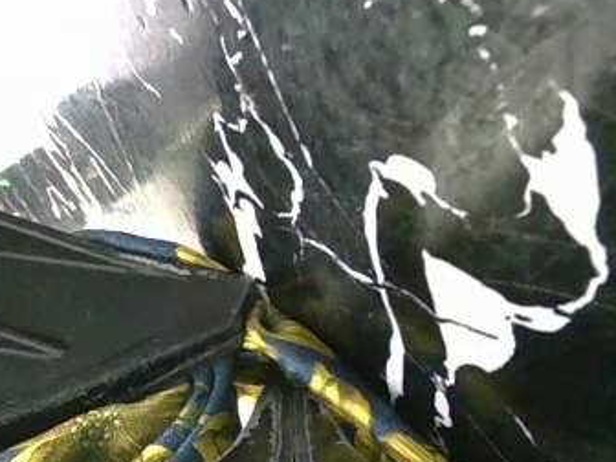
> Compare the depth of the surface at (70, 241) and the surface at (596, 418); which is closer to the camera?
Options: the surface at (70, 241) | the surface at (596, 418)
the surface at (596, 418)
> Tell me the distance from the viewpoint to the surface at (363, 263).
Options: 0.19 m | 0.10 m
0.10 m
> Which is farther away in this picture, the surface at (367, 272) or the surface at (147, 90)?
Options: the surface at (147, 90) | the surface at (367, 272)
the surface at (147, 90)
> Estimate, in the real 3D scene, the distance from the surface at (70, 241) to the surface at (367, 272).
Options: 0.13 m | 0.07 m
0.07 m
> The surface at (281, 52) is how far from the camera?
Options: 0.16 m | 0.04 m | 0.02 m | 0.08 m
0.08 m
